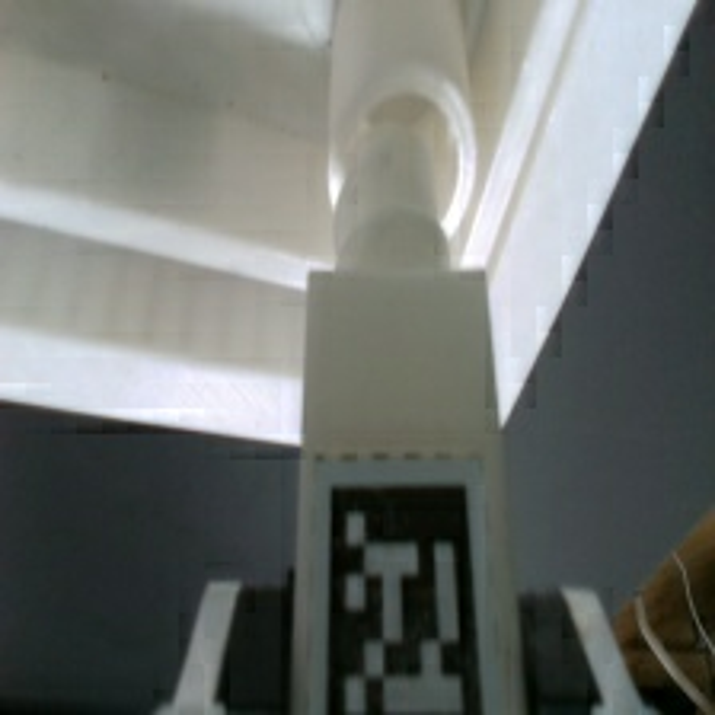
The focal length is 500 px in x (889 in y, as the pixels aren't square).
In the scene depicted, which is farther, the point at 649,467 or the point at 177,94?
the point at 649,467

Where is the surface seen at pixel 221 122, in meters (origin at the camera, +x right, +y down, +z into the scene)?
(-0.037, -0.034, 0.132)

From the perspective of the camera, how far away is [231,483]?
226mm

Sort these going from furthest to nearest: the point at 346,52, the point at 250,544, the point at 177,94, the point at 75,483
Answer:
the point at 250,544
the point at 75,483
the point at 177,94
the point at 346,52

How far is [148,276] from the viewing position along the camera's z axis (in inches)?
5.75

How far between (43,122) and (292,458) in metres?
0.122

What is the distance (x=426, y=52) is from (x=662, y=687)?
251.4 cm

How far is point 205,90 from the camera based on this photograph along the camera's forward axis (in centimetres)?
13.2

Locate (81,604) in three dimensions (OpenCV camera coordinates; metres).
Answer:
(-0.156, 0.079, 0.281)

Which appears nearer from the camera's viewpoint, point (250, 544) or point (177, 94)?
point (177, 94)

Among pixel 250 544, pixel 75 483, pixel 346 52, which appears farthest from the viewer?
pixel 250 544

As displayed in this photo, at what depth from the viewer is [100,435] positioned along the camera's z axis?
0.206 m

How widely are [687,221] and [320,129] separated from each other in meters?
0.118

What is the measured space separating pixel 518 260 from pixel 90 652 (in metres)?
0.303

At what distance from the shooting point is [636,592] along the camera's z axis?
0.965 ft

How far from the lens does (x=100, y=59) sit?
127mm

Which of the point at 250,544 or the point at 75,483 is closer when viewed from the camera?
the point at 75,483

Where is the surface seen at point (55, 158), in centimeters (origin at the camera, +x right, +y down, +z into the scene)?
(-7.1, -2.5, 11.7)

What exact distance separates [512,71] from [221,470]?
0.160 metres

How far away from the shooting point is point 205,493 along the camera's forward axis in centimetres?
22.9

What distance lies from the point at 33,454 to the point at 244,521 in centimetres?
8.9

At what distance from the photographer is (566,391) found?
0.201 metres

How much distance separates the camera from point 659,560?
275mm
